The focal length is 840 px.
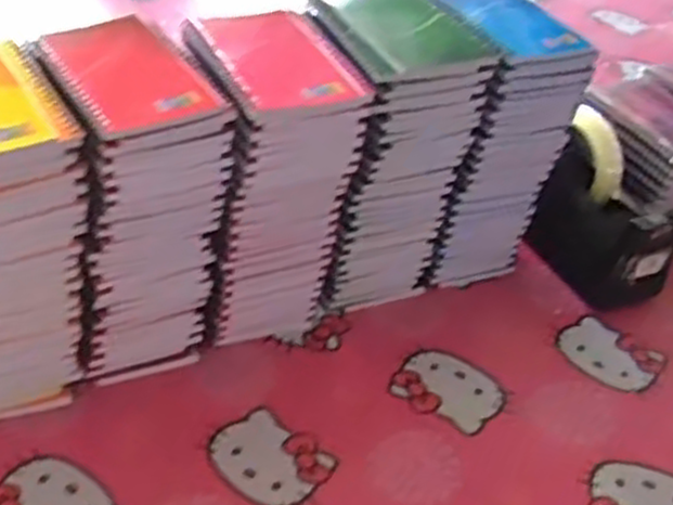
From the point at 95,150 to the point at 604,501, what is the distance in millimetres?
431

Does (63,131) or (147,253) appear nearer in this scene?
(63,131)

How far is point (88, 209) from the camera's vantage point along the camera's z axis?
51.4 centimetres

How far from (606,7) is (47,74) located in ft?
3.277

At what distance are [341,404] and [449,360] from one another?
106mm

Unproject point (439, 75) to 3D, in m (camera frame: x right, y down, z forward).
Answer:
(0.071, -0.124, 0.600)

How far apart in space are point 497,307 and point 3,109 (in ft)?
1.487

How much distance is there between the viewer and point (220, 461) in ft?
1.934

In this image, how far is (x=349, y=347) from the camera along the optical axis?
2.276 ft

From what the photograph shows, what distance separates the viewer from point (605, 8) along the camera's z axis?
51.10 inches

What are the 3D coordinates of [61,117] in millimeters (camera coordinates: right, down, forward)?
(-169, -83, 499)

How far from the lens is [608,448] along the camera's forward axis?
2.171 feet

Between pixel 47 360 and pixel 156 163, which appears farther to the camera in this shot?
pixel 47 360

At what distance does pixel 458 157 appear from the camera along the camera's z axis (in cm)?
66.7

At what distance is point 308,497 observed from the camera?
58.1cm

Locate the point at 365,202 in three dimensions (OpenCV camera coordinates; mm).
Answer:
(21, -39, 647)

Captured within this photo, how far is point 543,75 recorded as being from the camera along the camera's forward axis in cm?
65.2

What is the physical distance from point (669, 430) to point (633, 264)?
143mm

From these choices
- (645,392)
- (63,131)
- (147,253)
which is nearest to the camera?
(63,131)

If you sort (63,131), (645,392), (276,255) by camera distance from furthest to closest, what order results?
1. (645,392)
2. (276,255)
3. (63,131)

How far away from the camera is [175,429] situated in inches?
23.63

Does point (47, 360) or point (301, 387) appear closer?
point (47, 360)

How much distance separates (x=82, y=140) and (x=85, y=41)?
138mm
